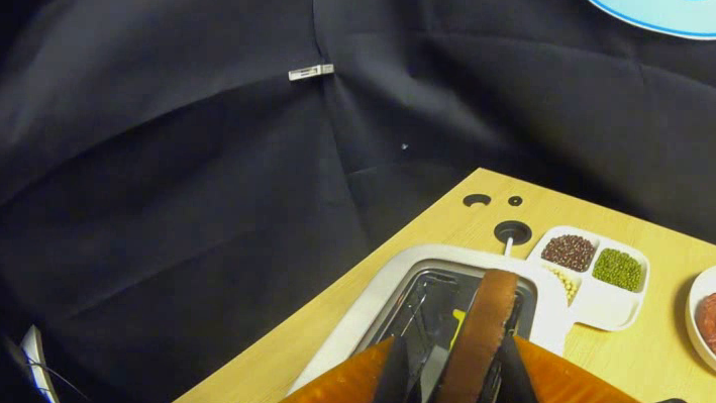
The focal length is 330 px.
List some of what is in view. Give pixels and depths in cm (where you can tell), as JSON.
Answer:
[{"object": "bread slice", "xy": [474, 356]}, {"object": "white toaster", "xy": [369, 320], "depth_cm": 17.4}]

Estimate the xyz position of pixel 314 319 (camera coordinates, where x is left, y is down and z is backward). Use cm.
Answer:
(6.1, 16.2, -38.3)

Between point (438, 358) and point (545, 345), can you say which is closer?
point (545, 345)

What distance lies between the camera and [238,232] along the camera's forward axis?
668 millimetres

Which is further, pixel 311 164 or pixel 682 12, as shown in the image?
pixel 311 164

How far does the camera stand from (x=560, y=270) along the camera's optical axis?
0.316 metres

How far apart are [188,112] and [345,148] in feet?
1.214

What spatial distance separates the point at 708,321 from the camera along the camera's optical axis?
0.181 meters

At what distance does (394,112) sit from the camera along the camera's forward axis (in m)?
0.671

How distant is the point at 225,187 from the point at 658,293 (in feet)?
2.390

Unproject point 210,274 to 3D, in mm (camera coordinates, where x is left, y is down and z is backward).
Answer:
(328, 168, -650)

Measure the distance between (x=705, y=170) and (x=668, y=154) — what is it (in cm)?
7.1

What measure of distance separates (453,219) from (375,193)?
33.8cm

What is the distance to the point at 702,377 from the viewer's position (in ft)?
0.471

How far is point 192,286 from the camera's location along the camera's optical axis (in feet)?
2.059

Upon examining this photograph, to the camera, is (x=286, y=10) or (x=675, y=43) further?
(x=286, y=10)

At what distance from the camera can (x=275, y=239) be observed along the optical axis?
2.367 ft

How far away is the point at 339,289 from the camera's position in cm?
41.5
